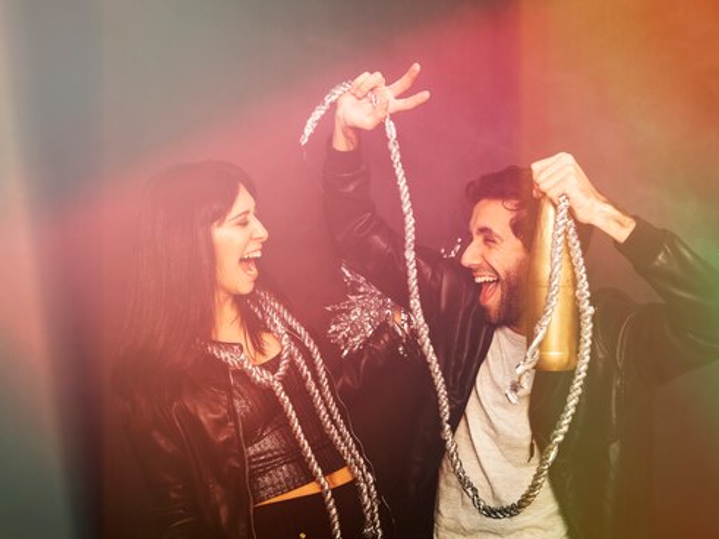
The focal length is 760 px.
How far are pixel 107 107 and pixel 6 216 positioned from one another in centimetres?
42

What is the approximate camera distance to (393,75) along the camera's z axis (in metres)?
2.30

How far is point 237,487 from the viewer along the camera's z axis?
2056 millimetres

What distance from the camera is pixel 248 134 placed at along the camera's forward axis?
2.22 meters

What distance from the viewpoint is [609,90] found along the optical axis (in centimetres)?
231

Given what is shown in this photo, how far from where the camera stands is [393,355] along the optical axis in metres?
2.22

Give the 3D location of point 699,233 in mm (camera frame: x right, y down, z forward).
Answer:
(1022, -108, 2265)

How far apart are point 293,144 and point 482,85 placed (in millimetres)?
610

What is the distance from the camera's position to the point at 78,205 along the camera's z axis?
2.16 meters

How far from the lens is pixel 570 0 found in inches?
91.4

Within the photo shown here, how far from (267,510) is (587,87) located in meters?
1.57

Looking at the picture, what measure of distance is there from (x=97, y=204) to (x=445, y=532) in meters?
1.39

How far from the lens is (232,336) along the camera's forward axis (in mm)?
2124

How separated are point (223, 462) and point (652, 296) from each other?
1.32 metres

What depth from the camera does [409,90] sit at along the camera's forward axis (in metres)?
2.30

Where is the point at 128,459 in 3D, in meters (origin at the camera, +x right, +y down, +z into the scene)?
(-0.66, 0.54, 2.15)

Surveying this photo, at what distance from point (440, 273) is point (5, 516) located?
145cm

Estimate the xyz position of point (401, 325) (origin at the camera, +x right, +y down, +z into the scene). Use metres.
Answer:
(0.13, 0.17, 2.22)
